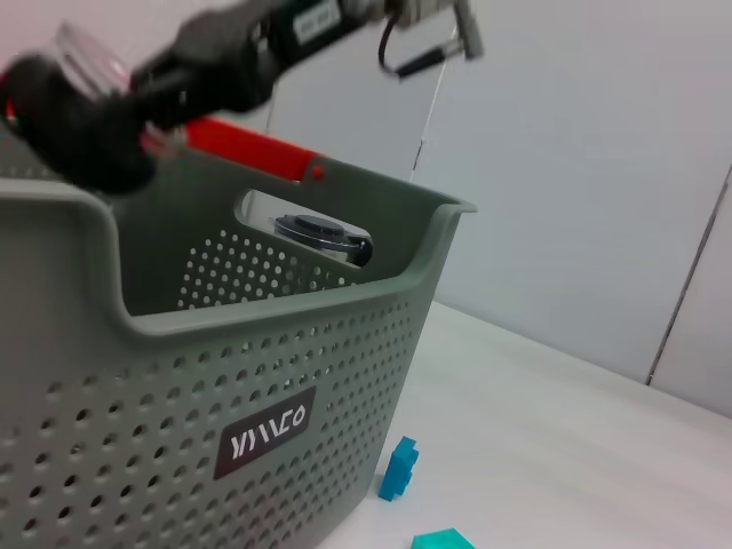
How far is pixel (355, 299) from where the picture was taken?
Around 0.275m

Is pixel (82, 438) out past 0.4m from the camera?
No

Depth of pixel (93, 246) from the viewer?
Around 0.165m

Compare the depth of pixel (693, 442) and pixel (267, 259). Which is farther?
Pixel (693, 442)

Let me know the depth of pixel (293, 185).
Around 0.472m

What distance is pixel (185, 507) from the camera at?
Around 0.240m

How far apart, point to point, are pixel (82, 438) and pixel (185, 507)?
Around 0.061m

